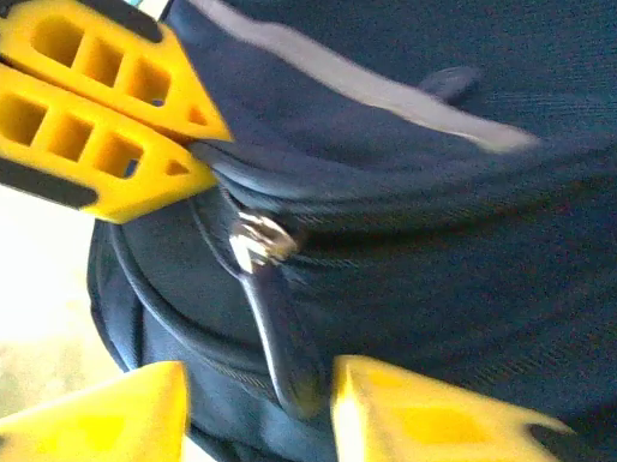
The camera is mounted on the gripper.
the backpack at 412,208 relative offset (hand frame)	0.028 metres right, 0.035 metres up, 0.008 metres forward
